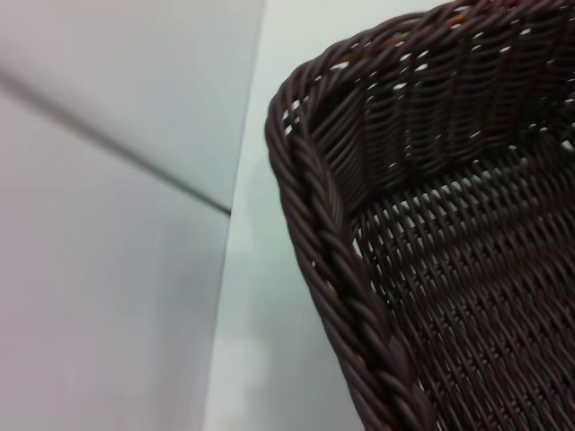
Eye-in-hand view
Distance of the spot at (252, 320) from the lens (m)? about 0.360 metres
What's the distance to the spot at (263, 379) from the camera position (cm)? about 35.4 centimetres
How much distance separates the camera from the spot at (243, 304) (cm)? about 36.2 centimetres
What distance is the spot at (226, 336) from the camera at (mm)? about 363 millimetres
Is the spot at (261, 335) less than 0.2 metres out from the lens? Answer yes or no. no
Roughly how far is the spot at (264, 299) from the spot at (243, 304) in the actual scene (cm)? about 1.5 centimetres
